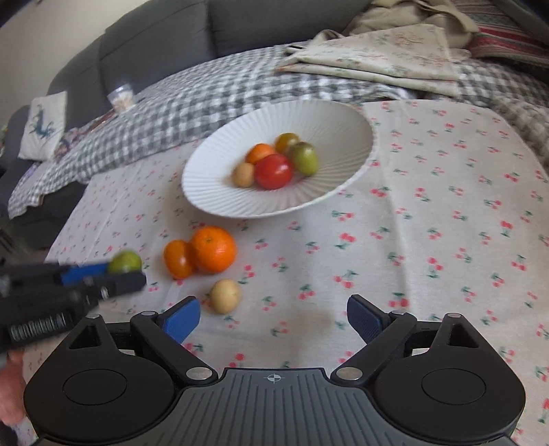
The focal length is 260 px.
Input: If the screen darkens row by row starting at the bottom, which of the green fruit at x=304, y=158 or the orange at x=212, y=245 goes dark first?
Output: the orange
Input: When shrinking the frame from the left edge only, which survives the crop longest, the orange at x=212, y=245 or the green fruit at x=304, y=158?
Output: the green fruit
Input: If a spotlight sweeping sideways lit the green fruit at x=304, y=158 first and then the orange at x=212, y=245, which way was it moving, right or left?
Output: left
Input: If objects were handed over in order from the top of the image to the bottom, which of the orange at x=212, y=245 or the green fruit at x=304, y=158 would be handed over last?
Output: the orange
